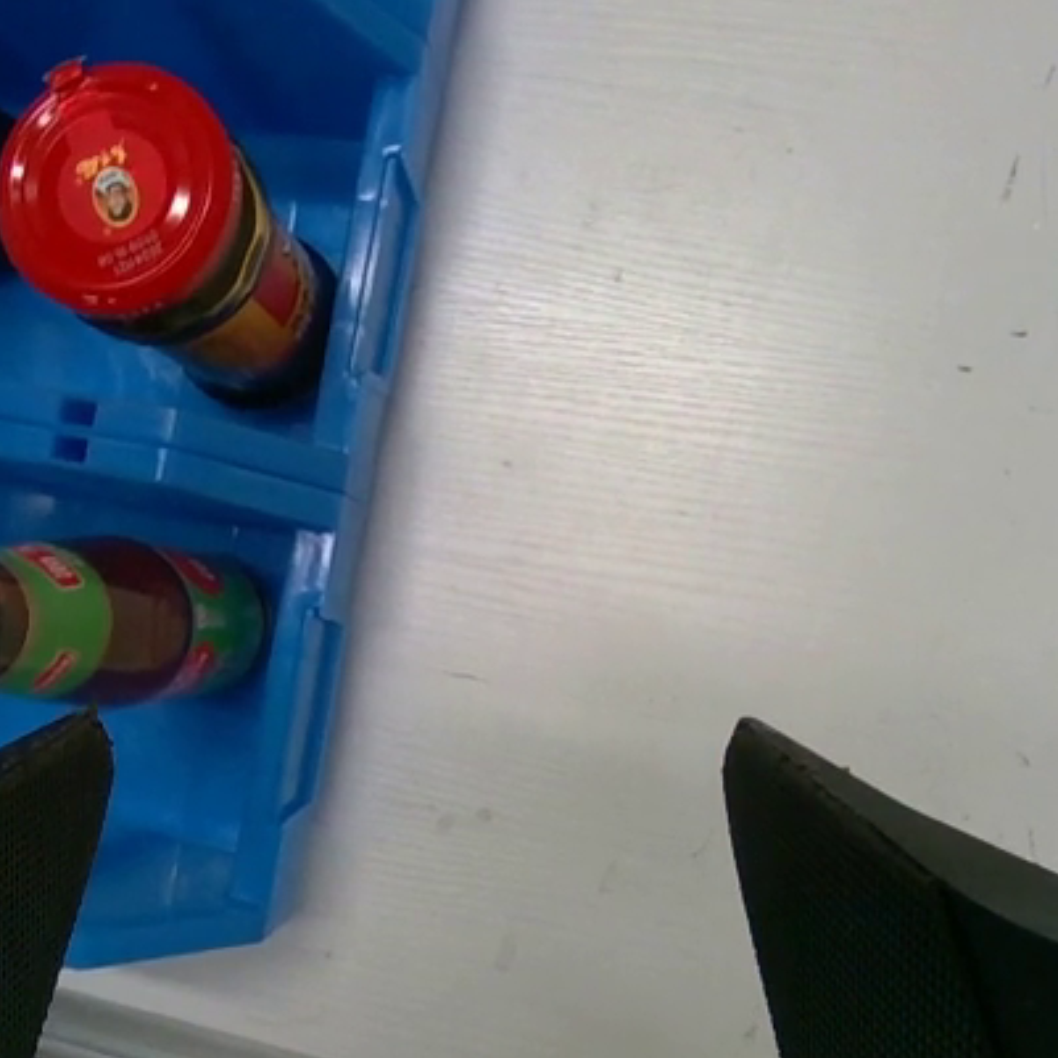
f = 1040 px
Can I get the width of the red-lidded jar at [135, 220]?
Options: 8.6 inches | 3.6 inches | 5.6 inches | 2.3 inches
2.3 inches
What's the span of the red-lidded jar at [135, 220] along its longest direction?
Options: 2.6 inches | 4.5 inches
4.5 inches
